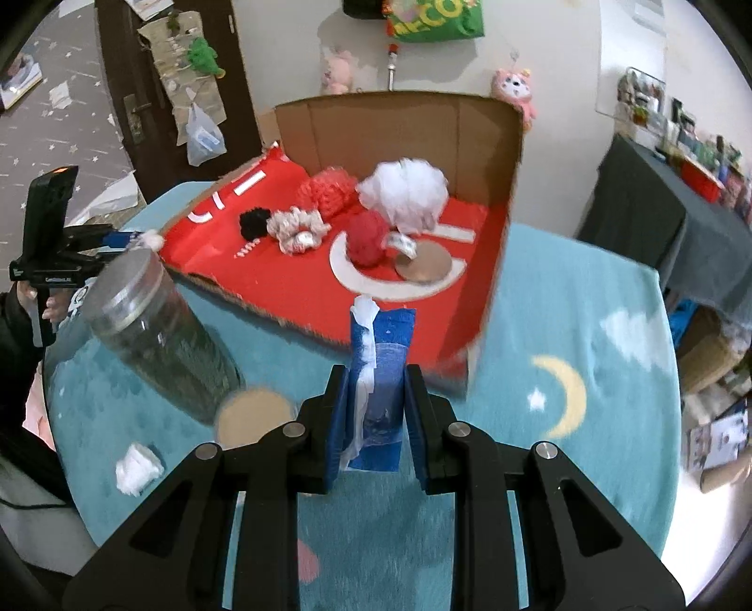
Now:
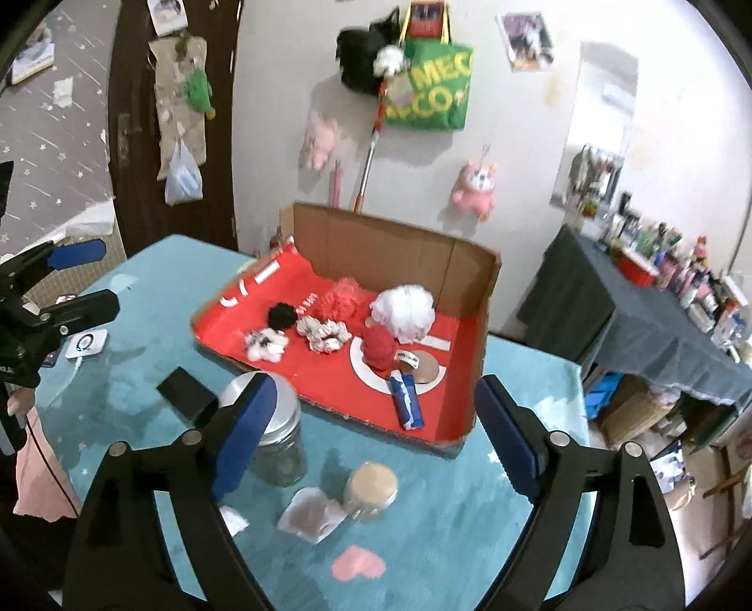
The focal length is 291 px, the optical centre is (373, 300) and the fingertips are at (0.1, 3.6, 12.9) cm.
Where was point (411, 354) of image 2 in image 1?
[406, 239]
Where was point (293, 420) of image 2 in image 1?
[144, 297]
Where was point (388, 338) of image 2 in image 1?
[374, 222]
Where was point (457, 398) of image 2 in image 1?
[471, 303]
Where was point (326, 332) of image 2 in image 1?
[293, 223]
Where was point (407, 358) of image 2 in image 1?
[398, 243]
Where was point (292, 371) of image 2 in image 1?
[254, 278]
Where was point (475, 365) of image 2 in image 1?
[499, 254]
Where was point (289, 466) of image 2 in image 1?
[190, 388]
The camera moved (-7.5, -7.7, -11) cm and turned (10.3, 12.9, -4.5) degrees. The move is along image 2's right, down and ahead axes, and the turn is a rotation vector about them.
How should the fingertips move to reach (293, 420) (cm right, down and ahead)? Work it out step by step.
Same point in image 1: (144, 297)
Lens distortion: too large to triangulate
Depth ≈ 18.8 cm
Right of the camera ≈ -5.7 cm
Down from the camera ≈ 8.6 cm
Offset = (right, down, depth) - fingertips = (-5.7, 8.6, 18.8) - (0.1, 3.6, 12.9) = (-5.8, 5.0, 5.9) cm
Between the fingers? no
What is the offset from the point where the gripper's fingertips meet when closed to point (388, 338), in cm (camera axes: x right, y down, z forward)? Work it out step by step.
Same point in image 1: (374, 222)
Lens distortion: small
With the camera's turn undone = (374, 222) rotated by (-10.3, -12.9, 4.5) degrees = (312, 273)
Disparity in x = 312 - 388 = -76 px
Pixels from centre = 312 - 373 = -61 px
Depth = (focal length · move right - pixels from centre · move ahead) / disparity = (291 · (-7.5) - (-61) · (-11)) / (-76) = (-2182.5 - 671) / (-76) = -2853.5 / (-76) = 37.5 cm
Right of the camera = (x - centre x) · depth / focal length = (388 - 373) · 37.5 / 291 = 1.9 cm
Down from the camera = (y - centre y) · depth / focal length = (338 - 300) · 37.5 / 291 = 4.9 cm
Offset = (right, down, depth) - fingertips = (1.9, 4.9, 37.5) - (0.1, 3.6, 12.9) = (1.8, 1.3, 24.6) cm
Between the fingers? no
